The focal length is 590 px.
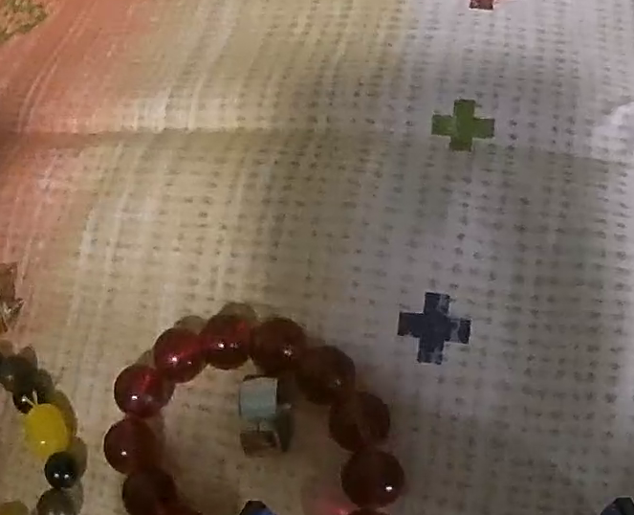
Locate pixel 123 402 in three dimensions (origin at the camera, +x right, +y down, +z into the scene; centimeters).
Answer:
(-4.8, 3.3, 13.5)

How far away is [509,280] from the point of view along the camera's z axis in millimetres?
130

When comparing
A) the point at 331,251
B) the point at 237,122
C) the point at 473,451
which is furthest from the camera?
the point at 237,122

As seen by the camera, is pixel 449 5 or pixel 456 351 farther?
pixel 449 5

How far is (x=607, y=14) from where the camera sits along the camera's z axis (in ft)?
0.52

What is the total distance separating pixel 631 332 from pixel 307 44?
4.85 inches

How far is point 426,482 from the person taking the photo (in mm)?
117

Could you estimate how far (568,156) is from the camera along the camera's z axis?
0.14 metres

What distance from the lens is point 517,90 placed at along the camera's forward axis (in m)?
0.15

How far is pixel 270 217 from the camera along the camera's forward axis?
0.15 m

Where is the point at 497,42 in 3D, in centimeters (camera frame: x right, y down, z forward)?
(4.9, -6.5, 16.0)

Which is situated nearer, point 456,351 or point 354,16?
point 456,351

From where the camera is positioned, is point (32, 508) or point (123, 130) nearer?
point (32, 508)

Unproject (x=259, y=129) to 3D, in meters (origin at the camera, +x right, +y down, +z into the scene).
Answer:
(-0.017, -0.036, 0.162)

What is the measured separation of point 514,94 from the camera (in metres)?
0.15

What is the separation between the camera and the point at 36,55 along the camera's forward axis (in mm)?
198

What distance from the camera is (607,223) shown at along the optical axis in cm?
13.1

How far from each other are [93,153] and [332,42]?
79mm

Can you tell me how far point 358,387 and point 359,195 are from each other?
4.8 centimetres

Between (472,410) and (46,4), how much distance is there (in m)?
0.22

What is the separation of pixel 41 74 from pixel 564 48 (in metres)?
0.17

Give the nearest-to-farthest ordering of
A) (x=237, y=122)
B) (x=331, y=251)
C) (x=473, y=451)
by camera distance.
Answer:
(x=473, y=451), (x=331, y=251), (x=237, y=122)
